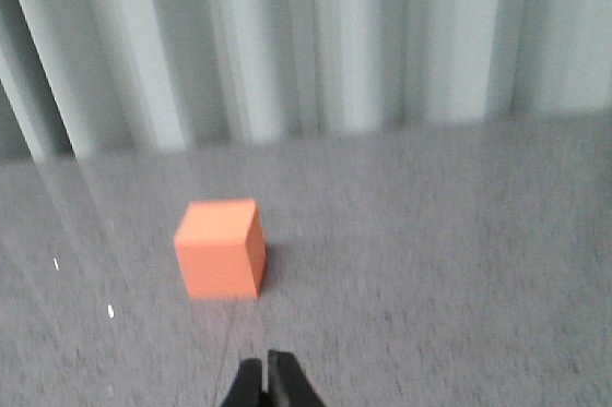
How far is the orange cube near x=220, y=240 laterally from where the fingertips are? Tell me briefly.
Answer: Just about 0.036 metres left.
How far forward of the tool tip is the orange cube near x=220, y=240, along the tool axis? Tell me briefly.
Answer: Approximately 0.304 metres.
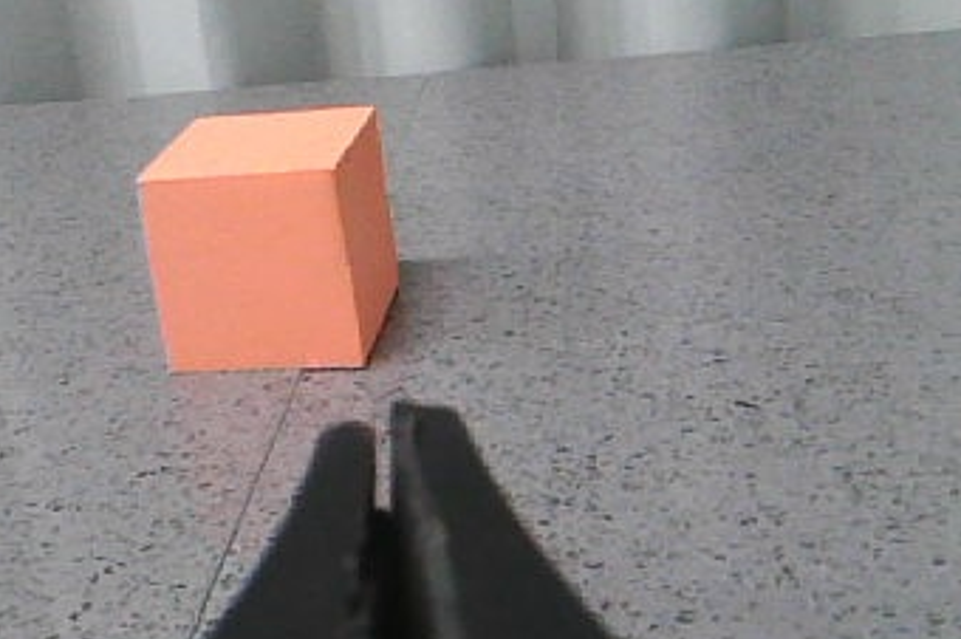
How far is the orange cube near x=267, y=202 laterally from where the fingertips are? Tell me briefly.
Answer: Just about 0.034 metres left.
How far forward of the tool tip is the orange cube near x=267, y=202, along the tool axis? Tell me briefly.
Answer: Approximately 0.267 metres.
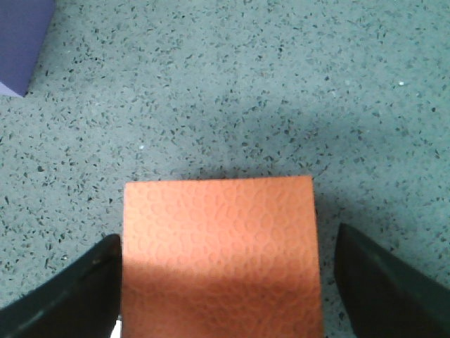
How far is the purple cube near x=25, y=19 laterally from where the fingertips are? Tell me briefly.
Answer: Just about 0.101 metres left.
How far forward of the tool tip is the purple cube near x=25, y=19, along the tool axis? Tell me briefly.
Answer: Approximately 0.088 metres.
